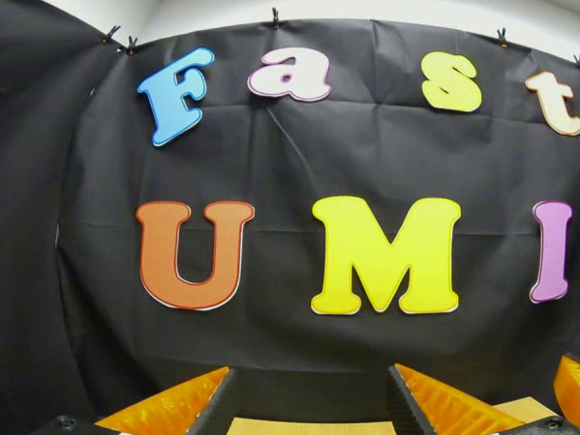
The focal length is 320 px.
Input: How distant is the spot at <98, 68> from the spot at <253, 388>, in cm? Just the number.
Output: 121.3
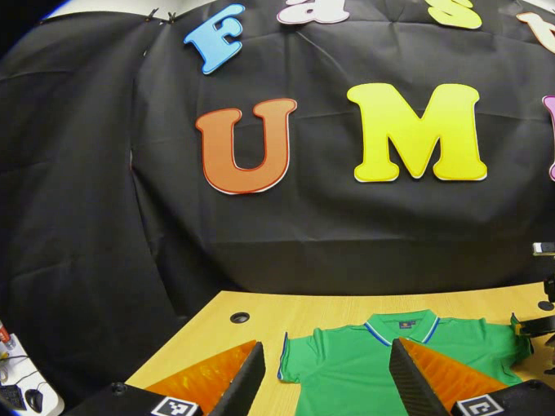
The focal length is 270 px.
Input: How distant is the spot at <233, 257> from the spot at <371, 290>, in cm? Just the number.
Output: 42.6
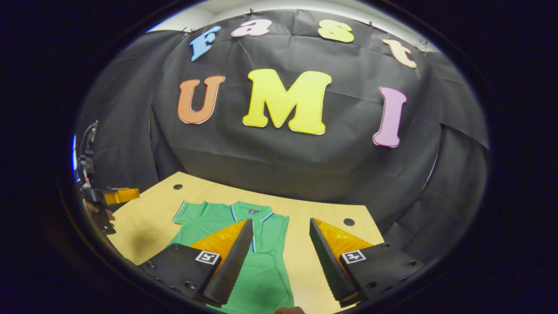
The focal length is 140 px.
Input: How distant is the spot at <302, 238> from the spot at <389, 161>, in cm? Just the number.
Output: 53.6
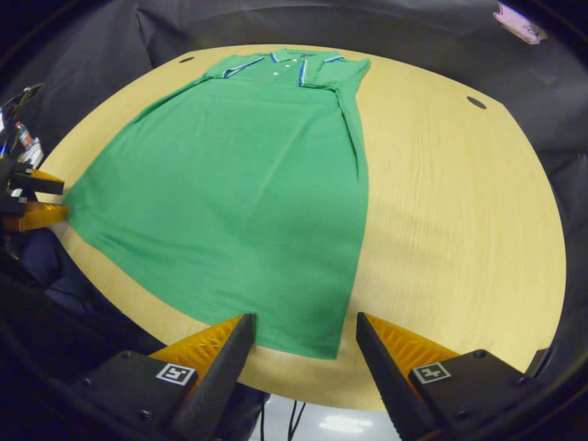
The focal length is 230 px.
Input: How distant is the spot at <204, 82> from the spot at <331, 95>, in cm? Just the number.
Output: 25.3
